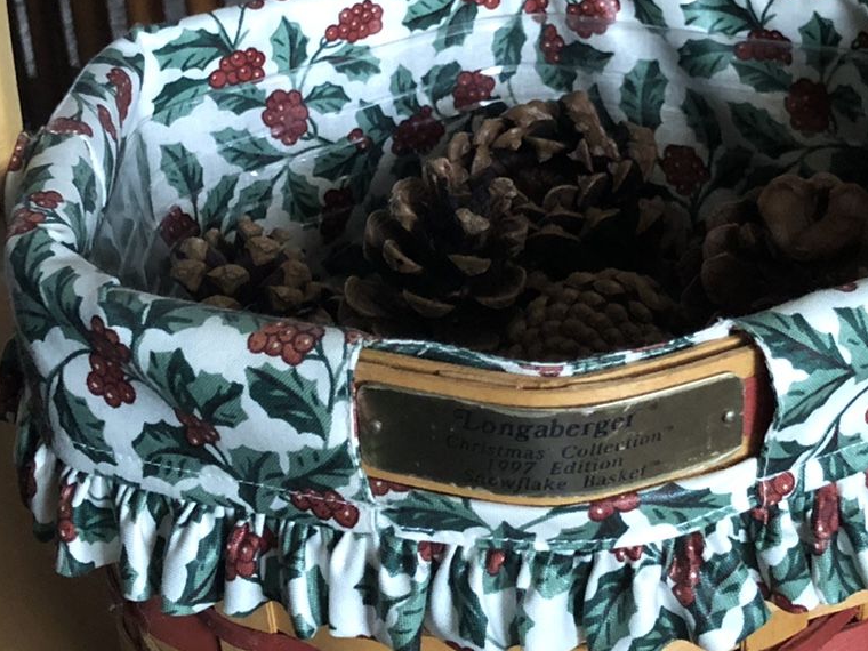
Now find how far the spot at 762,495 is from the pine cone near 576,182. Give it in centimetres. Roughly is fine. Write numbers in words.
twenty-one centimetres
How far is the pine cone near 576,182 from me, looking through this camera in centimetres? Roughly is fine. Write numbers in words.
sixty-two centimetres
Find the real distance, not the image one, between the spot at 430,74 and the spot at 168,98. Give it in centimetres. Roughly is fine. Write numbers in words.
eight centimetres
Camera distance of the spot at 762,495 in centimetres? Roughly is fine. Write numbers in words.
forty-two centimetres
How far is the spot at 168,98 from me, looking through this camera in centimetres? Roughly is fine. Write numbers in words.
fifty-eight centimetres
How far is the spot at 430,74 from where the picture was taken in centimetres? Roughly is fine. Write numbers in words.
sixty-three centimetres
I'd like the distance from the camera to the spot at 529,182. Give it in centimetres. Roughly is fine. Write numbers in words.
sixty-two centimetres
